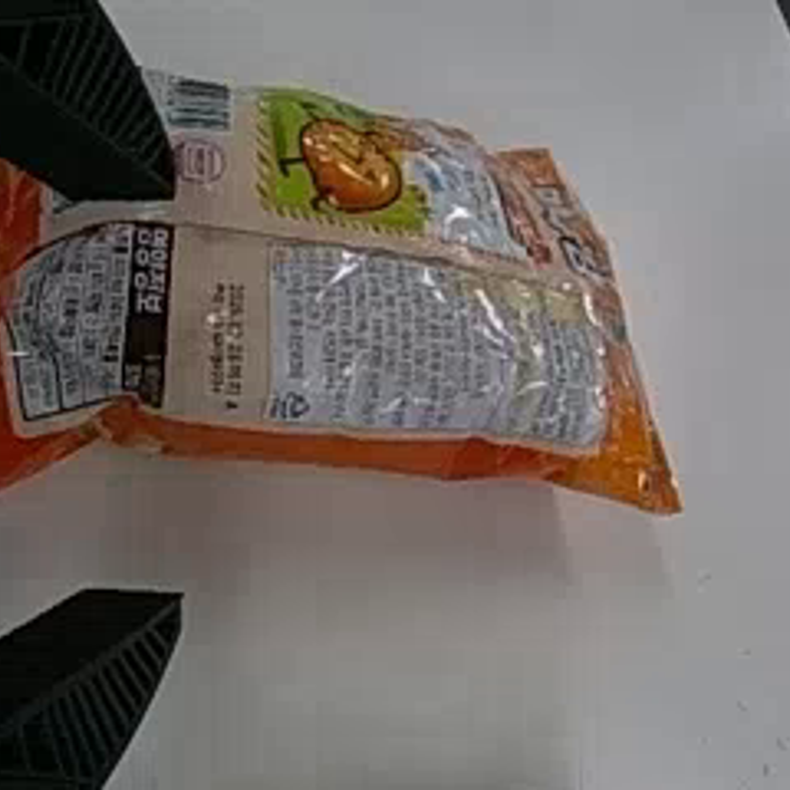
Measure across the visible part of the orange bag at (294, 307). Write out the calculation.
Physical size ≈ 11.9 cm
Opposite edges: (292, 91), (297, 463)
Size in the image = sqrt((297 - 292)^2 + (463 - 91)^2) = 372 px
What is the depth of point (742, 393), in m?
0.352
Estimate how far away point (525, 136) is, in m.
0.374
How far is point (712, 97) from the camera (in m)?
0.463
